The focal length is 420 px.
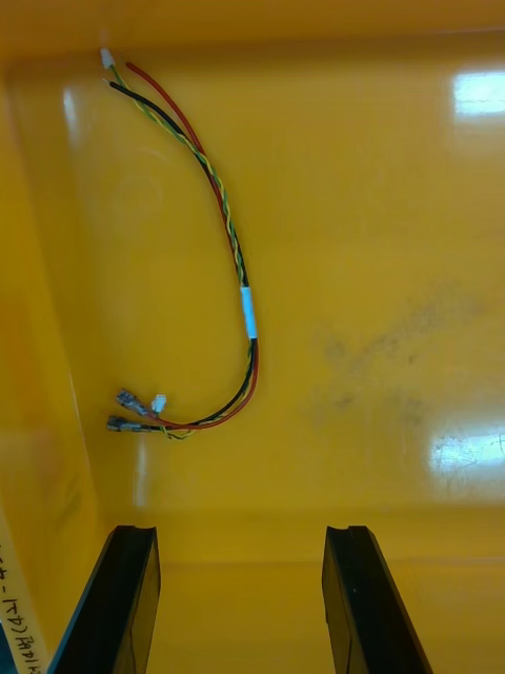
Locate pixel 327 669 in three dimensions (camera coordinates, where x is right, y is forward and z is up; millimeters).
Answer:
(42, 203, -165)

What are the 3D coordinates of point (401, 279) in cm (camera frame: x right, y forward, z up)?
(7.1, 18.7, 2.6)

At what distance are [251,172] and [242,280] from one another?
46mm

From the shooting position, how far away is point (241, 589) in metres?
0.238

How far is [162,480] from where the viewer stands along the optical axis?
0.748 feet

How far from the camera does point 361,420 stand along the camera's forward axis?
0.213 m

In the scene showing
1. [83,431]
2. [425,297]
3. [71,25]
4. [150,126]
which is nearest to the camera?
[71,25]

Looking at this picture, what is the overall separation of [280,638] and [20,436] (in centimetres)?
16.8

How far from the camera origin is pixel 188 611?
0.229m

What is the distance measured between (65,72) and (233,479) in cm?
20.3

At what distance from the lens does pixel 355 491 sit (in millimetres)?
229

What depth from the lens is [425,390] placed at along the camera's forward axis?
0.207 meters

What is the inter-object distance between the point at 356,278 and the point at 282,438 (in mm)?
90

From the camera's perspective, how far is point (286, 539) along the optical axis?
0.242 m

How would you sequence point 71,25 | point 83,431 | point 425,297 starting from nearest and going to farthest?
point 71,25
point 425,297
point 83,431

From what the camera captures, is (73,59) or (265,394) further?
(265,394)

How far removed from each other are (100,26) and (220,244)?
87mm

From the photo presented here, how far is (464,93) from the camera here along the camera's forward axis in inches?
6.32

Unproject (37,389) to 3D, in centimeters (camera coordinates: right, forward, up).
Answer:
(-9.2, 18.5, -2.3)

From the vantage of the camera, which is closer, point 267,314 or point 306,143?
point 306,143

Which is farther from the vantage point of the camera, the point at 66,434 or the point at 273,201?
the point at 66,434

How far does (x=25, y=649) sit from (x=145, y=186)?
0.688 feet

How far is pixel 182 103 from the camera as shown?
0.163 metres
